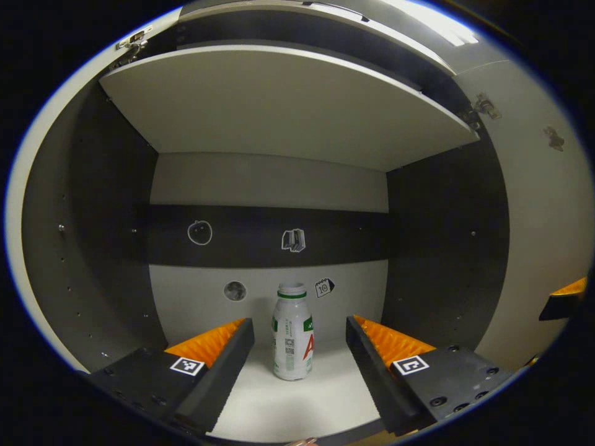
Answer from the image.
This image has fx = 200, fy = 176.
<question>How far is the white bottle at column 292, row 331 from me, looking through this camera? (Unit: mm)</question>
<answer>Its depth is about 225 millimetres.</answer>
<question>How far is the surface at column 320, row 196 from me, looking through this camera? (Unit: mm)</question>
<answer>Its depth is about 368 millimetres.</answer>
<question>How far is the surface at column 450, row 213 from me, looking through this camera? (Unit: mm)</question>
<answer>Its depth is about 255 millimetres.</answer>
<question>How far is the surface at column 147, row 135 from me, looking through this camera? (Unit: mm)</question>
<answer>Its depth is about 211 millimetres.</answer>
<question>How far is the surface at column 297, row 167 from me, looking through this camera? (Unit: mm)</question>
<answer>Its depth is about 357 millimetres.</answer>
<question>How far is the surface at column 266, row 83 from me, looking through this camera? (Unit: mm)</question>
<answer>Its depth is about 149 millimetres.</answer>
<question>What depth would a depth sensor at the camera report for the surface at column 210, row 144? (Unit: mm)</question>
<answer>Estimated at 281 millimetres.</answer>
